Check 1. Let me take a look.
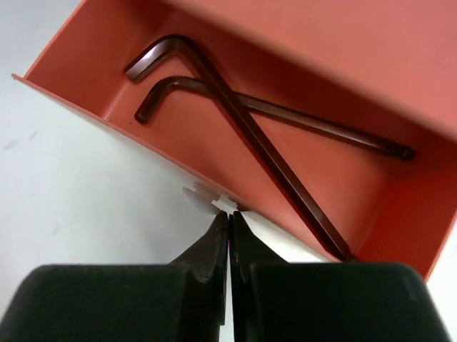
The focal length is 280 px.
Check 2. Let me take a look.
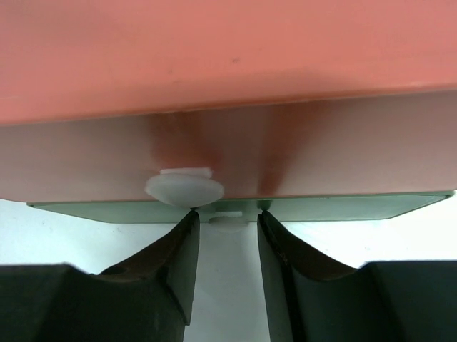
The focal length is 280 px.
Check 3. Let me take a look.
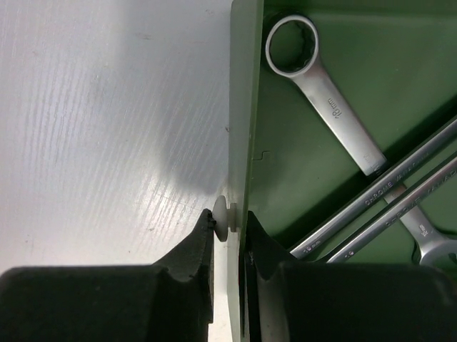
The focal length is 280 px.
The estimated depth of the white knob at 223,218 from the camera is 13 centimetres.
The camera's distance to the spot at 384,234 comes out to 18 centimetres.
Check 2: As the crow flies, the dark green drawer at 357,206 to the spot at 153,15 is 11 centimetres.
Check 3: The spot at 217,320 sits 20 centimetres from the camera.
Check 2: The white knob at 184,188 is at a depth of 8 centimetres.
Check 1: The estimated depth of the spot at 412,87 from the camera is 11 centimetres.
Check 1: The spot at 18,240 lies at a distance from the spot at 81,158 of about 9 centimetres.
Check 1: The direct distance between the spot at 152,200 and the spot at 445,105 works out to 21 centimetres.
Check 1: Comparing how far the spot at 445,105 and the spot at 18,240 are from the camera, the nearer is the spot at 445,105.
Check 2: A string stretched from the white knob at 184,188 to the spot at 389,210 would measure 11 centimetres.
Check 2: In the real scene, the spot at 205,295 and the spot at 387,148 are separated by 15 centimetres, point to point.
